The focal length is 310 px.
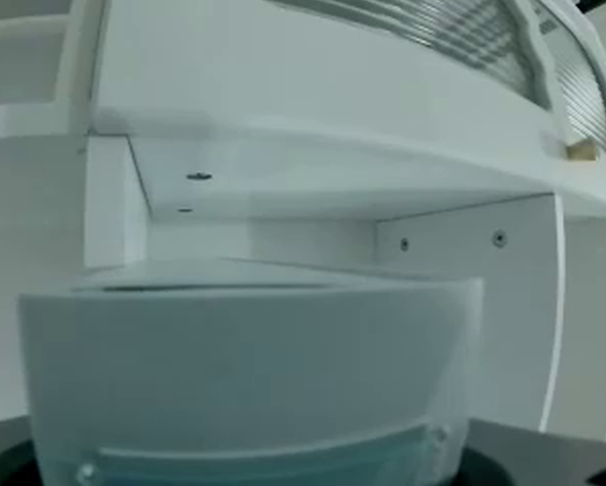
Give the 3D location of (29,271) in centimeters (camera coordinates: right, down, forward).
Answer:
(-30.9, 3.2, 26.5)

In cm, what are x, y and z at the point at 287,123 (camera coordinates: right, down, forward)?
(-0.5, -4.6, 11.5)

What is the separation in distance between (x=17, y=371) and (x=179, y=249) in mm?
255

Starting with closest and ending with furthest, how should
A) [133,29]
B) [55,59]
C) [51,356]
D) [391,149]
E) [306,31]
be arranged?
[51,356] < [133,29] < [306,31] < [391,149] < [55,59]

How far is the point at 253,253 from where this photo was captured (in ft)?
1.230

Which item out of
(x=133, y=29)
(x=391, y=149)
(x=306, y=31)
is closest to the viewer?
(x=133, y=29)

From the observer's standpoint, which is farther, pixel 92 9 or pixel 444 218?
pixel 444 218

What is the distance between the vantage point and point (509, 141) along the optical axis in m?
0.182

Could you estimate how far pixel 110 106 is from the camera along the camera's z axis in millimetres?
86

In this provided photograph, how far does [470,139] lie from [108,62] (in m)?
0.177

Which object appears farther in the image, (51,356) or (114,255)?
(114,255)

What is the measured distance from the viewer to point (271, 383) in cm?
5.0

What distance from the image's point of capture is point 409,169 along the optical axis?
6.89 inches

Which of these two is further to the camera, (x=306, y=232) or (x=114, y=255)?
(x=306, y=232)

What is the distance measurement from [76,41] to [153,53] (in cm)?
4.3

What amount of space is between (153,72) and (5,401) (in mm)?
421

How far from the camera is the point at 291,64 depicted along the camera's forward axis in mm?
117

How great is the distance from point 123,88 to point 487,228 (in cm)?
32.5

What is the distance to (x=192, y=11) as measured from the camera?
100 mm

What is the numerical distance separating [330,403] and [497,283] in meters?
0.297

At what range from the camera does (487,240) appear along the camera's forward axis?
0.976ft

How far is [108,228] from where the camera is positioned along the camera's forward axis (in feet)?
0.330

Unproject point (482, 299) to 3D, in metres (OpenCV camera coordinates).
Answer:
(0.183, 0.056, 0.299)
